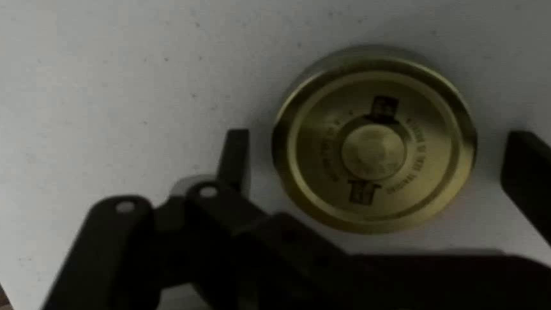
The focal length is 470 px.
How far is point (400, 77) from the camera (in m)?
0.145
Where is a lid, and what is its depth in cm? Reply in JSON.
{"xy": [375, 150], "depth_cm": 15.5}
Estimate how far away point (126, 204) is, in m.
0.106
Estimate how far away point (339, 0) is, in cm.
14.5
